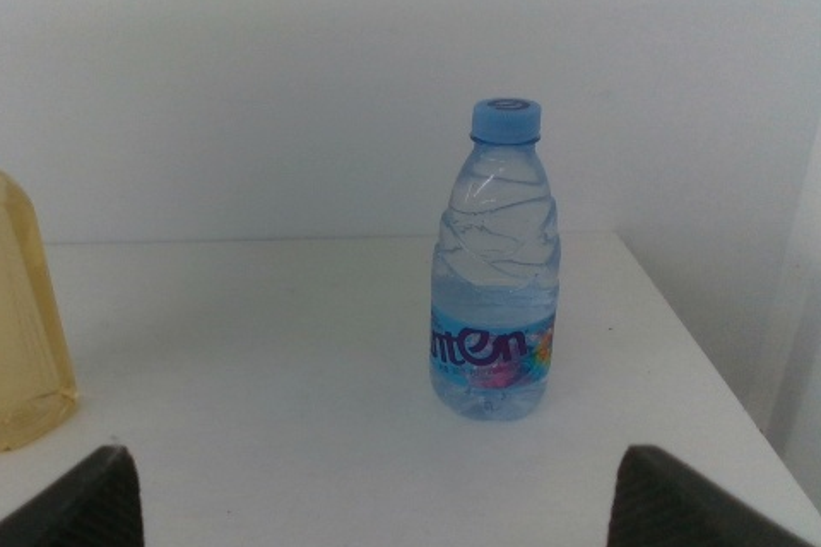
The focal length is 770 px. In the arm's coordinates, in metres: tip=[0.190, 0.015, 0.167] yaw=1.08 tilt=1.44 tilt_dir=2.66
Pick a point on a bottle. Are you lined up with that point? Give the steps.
Bottle: pixel (496, 248)
Where the gripper would land if it went straight down: below the image
Gap right in the image ≈ 0.068 m
Gap up in the image ≈ 0.245 m
Image right, in the arm's axes = (cos(yaw), sin(yaw)) = (cos(1.08), sin(1.08)) = (0.471, 0.882)
Image up, in the arm's axes = (-sin(yaw), cos(yaw)) = (-0.882, 0.471)
Move = gap right × image right + gap up × image up = 0.068 × (0.471, 0.882) + 0.245 × (-0.882, 0.471) = (-0.184, 0.175) m
Target = tip + move = (0.190, 0.015) + (-0.184, 0.175) = (0.006, 0.190) m
Distance to move = √((-0.184)² + 0.175²) = 0.254 m
Lined up (within 0.02 m)? 0.254 ≥ 0.02, so no
